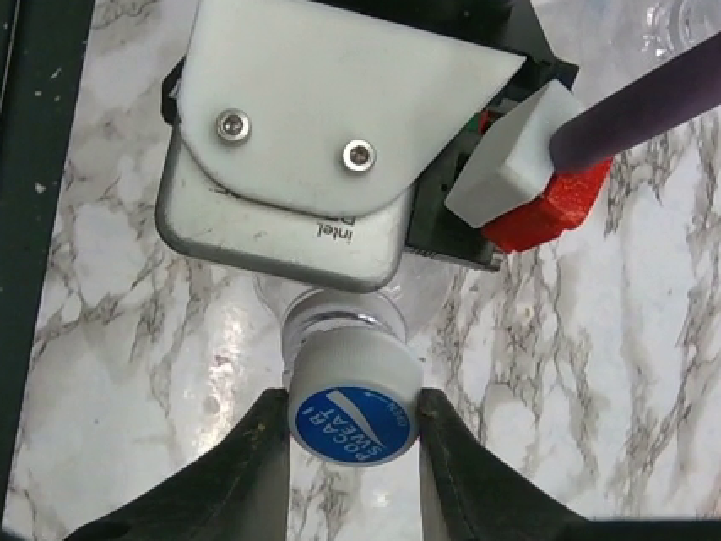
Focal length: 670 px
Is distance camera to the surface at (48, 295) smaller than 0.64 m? Yep
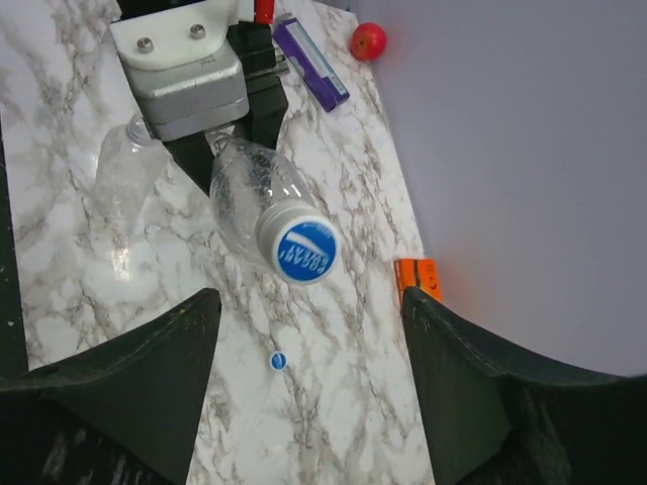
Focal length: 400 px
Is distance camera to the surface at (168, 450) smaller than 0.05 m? Nope
